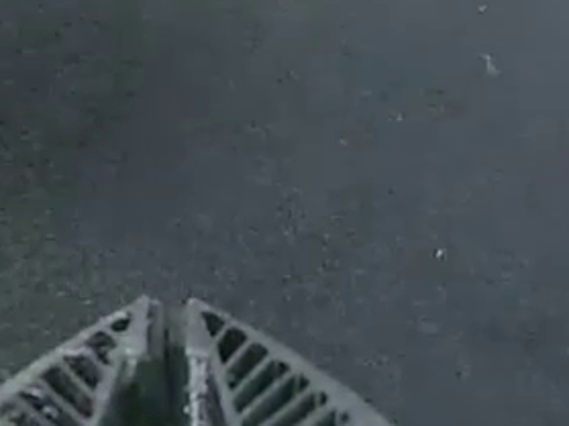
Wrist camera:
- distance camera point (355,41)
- about 30.3 cm
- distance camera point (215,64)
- about 27.7 cm
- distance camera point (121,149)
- about 24.7 cm
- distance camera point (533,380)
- about 24.3 cm
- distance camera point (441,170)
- about 27.8 cm
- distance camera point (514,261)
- about 26.5 cm
